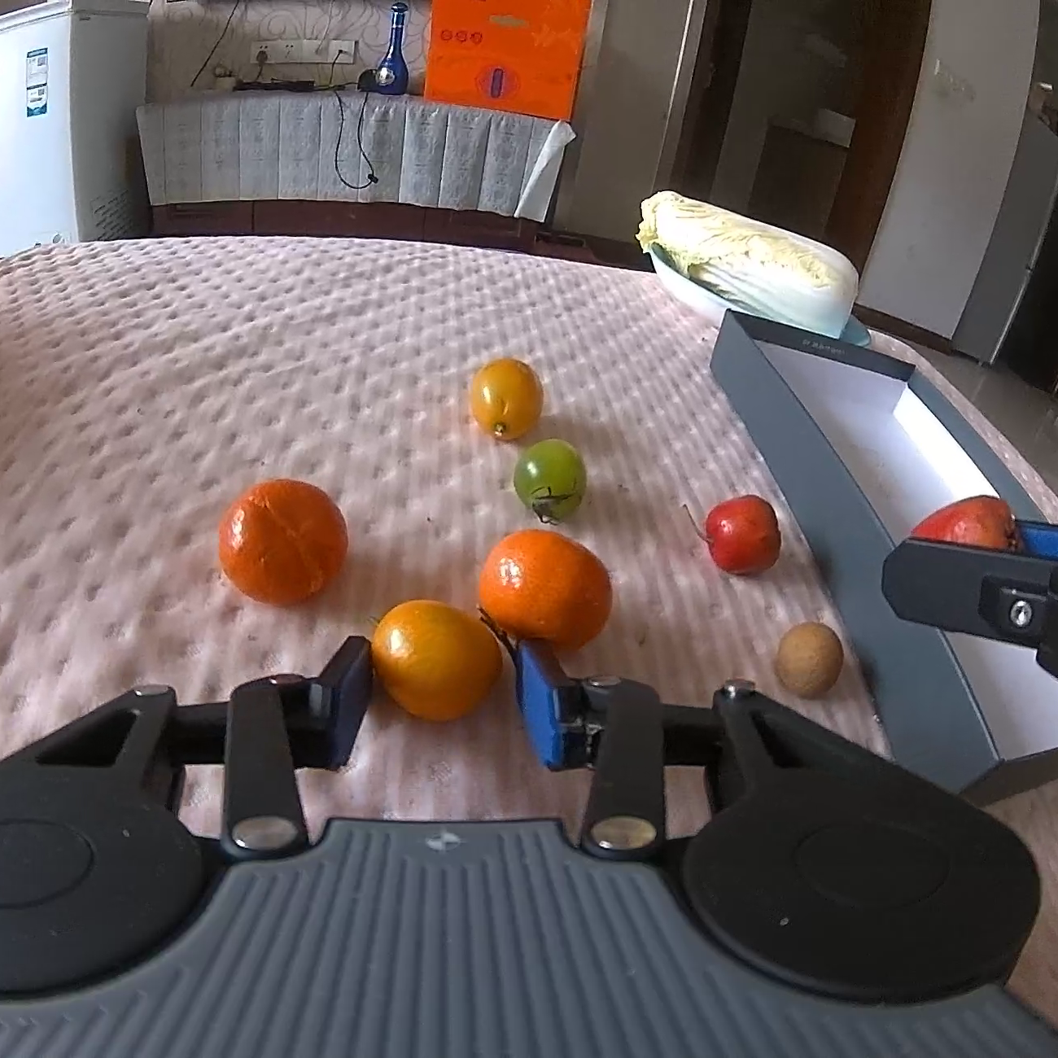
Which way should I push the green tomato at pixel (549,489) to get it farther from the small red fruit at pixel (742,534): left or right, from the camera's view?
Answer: left
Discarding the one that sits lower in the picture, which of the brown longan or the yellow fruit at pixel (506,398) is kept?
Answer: the yellow fruit
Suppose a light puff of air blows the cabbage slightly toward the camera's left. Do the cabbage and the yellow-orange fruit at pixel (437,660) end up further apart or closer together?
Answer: closer together
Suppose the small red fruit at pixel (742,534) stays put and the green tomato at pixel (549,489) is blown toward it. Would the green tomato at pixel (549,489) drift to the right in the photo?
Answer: yes
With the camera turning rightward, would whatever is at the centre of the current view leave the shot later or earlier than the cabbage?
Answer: earlier
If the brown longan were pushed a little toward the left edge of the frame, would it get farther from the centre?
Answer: no
